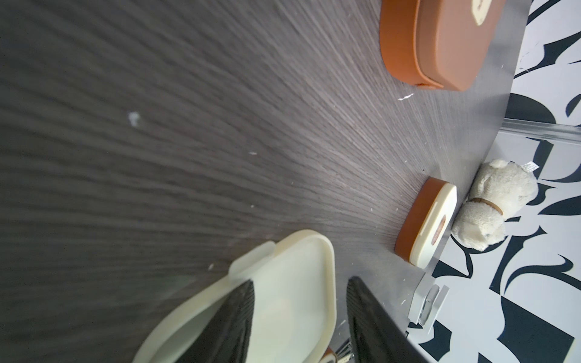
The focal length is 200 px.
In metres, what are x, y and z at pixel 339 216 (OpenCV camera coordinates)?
(0.030, 0.026, 0.136)

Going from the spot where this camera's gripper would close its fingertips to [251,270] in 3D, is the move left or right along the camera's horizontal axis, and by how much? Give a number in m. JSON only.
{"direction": "left", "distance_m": 0.020}

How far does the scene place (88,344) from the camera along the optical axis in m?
0.061

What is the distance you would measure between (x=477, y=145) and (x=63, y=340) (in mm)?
614

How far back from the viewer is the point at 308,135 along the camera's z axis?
94 millimetres

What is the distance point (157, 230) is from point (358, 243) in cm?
15.0

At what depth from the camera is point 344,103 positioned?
103 mm

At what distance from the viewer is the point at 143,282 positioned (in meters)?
0.066

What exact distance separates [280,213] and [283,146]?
31 mm

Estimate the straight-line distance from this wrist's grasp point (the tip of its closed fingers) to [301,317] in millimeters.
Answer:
52

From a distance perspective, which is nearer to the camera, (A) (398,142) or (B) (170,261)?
(B) (170,261)

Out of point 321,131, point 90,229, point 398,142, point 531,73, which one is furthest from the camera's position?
point 531,73

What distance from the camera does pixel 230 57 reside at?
0.062m

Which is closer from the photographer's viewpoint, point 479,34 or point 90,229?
point 90,229

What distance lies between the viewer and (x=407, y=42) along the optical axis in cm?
9.8

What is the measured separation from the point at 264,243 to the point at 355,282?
0.044 meters

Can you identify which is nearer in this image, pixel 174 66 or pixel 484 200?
pixel 174 66

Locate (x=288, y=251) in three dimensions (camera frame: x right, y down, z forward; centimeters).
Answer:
(-0.3, 3.8, 10.6)

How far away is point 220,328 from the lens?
0.211 ft

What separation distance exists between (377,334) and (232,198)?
0.210 feet

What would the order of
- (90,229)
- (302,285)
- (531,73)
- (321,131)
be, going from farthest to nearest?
(531,73), (302,285), (321,131), (90,229)

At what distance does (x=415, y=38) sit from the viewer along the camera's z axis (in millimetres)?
95

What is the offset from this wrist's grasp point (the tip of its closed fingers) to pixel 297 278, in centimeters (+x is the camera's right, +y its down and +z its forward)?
(0.2, 0.6, 2.4)

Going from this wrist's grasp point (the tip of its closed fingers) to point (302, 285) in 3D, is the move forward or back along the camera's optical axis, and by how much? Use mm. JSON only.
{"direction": "forward", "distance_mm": 29}

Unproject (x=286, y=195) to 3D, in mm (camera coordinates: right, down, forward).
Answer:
(-4, 9, 97)

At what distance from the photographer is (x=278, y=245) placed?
10.3cm

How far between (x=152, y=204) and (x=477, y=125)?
49.9 centimetres
